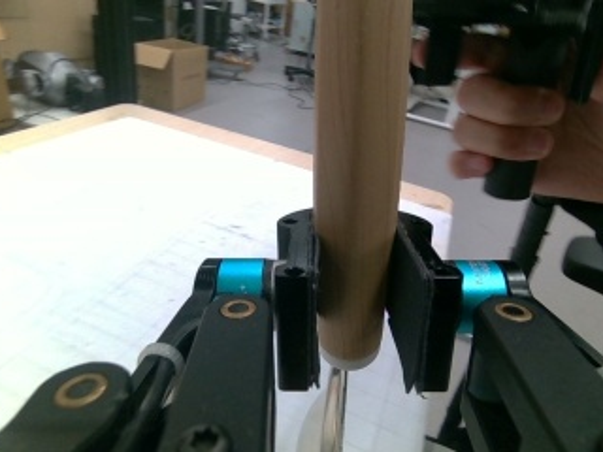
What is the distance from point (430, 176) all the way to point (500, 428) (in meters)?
2.424

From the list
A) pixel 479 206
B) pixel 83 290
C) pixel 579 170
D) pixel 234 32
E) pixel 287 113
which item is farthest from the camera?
pixel 234 32

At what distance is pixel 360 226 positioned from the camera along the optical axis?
8.7 cm

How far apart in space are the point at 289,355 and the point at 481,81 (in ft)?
0.617

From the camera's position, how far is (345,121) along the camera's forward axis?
7.8 centimetres

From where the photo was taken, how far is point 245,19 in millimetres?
4948

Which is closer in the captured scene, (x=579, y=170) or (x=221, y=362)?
(x=221, y=362)

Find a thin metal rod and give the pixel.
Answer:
(332, 417)

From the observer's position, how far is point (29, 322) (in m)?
0.279

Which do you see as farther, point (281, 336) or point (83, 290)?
point (83, 290)

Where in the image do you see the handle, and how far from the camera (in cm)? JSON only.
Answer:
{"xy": [360, 170], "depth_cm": 8.2}

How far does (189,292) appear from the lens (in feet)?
1.071

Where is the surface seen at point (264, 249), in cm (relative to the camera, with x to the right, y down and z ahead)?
(-3.5, 2.2, 39.1)

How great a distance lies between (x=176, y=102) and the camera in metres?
2.623

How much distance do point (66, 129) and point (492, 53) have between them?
557 mm

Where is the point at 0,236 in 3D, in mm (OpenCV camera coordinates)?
(-255, 9, 350)

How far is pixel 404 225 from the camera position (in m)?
0.097

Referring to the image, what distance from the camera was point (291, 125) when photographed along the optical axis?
2763 millimetres

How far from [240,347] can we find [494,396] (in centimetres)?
4.7
